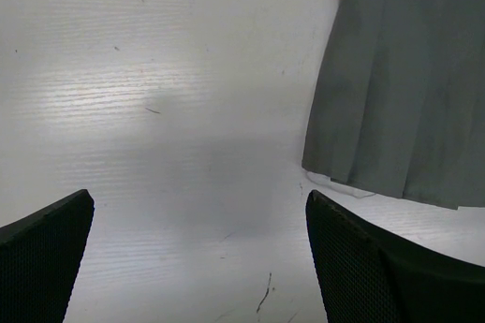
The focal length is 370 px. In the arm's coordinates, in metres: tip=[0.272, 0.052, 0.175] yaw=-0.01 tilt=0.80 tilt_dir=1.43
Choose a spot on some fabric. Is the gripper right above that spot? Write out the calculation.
Fabric: at (410, 117)
Going straight down, the gripper lands at: (179, 156)
Error right in the image ≈ 0.204 m
Error up in the image ≈ 0.034 m
Image right, in the arm's axes = (cos(yaw), sin(yaw)) = (cos(-0.01), sin(-0.01)) = (1.000, -0.010)
Image up, in the arm's axes = (-sin(yaw), cos(yaw)) = (0.010, 1.000)
Move = error right * image right + error up * image up = 0.204 * (1.000, -0.010) + 0.034 * (0.010, 1.000) = (0.204, 0.032) m
New position = tip + move = (0.272, 0.052) + (0.204, 0.032) = (0.476, 0.084) m
Distance to move = sqrt(0.204^2 + 0.032^2) = 0.206 m
Lined up (within 0.02 m)? 0.206 >= 0.02, so no
